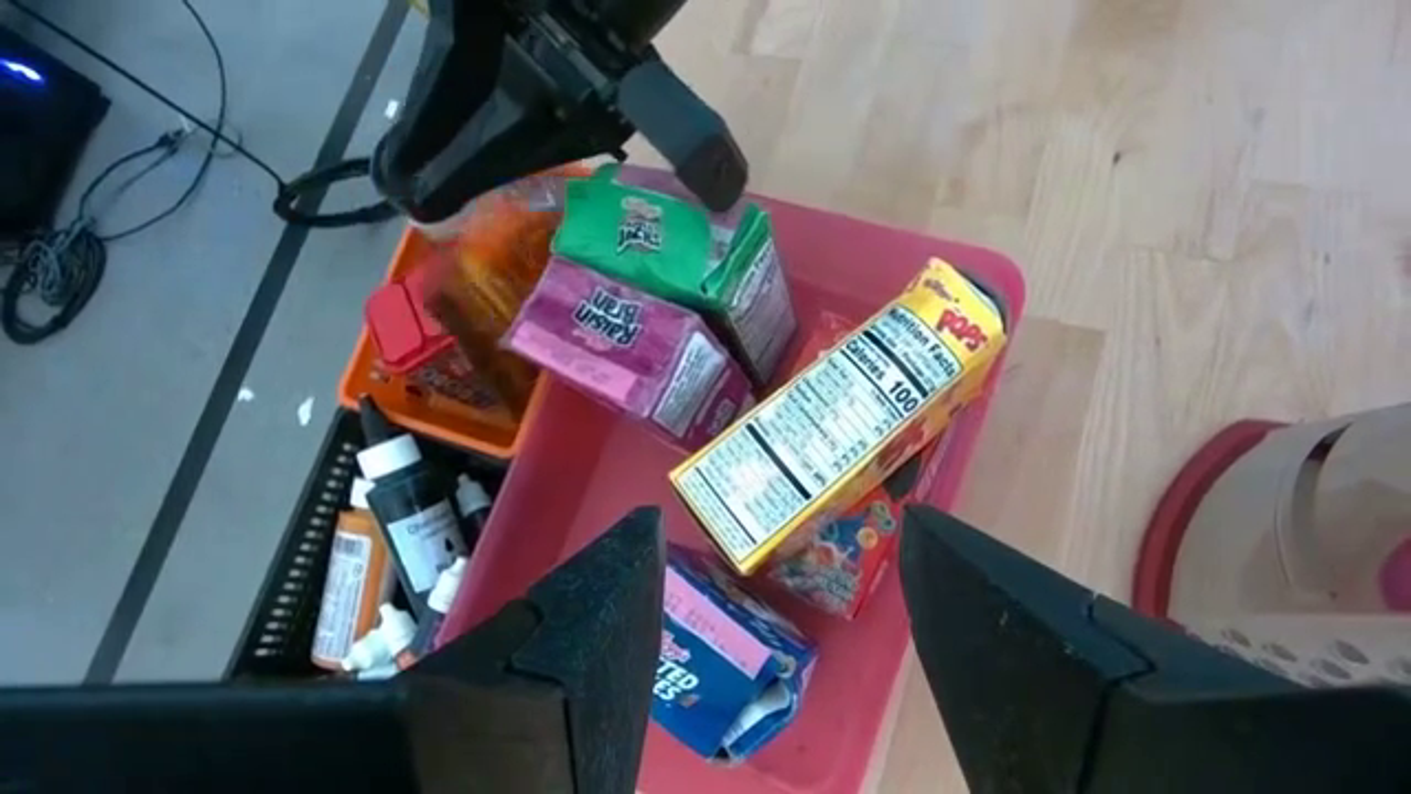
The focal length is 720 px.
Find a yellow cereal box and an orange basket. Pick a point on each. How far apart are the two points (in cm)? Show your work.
Yellow cereal box: pixel (849, 431), depth ≈ 23.4 cm
Orange basket: pixel (431, 420), depth ≈ 36.5 cm
Gap across the image ≈ 18.9 cm
Depth gap = 36.5 − 23.4 = 13.1 cm
Straight-line distance = √(gap across the image² + depth gap²) = √(18.9² + 13.1²) = 23.0 cm
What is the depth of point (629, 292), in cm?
26.6
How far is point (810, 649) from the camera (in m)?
0.282
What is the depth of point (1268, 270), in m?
0.327
